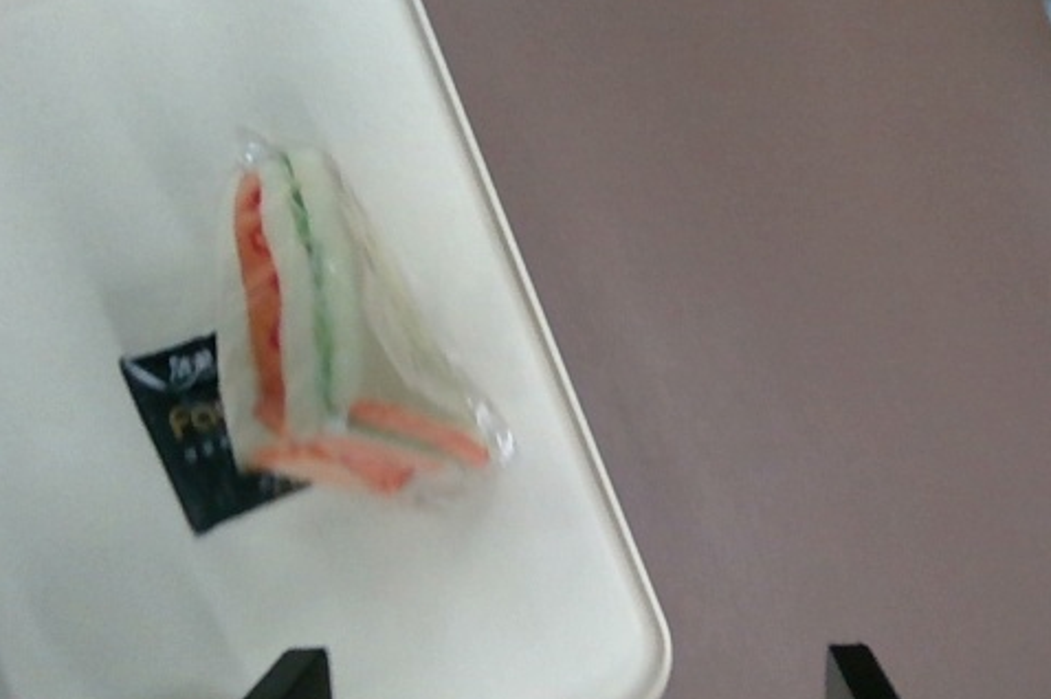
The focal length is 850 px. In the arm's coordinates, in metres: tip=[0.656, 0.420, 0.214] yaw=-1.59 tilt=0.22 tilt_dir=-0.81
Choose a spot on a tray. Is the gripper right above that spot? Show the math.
Tray: pixel (58, 124)
Going straight down, the gripper lands at: (546, 501)
Offset right in the picture ~ -0.191 m
Offset up in the picture ~ 0.157 m
Picture right, in the arm's axes = (cos(yaw), sin(yaw)) = (cos(-1.59), sin(-1.59)) = (-0.019, -1.000)
Picture up, in the arm's axes = (-sin(yaw), cos(yaw)) = (1.000, -0.019)
Move = offset right * picture right + offset up * picture up = -0.191 * (-0.019, -1.000) + 0.157 * (1.000, -0.019) = (0.161, 0.188) m
Goal = tip + move = (0.656, 0.420) + (0.161, 0.188) = (0.817, 0.608) m
Distance to move = sqrt(0.161**2 + 0.188**2) = 0.248 m
Lined up (within 0.02 m)? 0.248 >= 0.02, so no
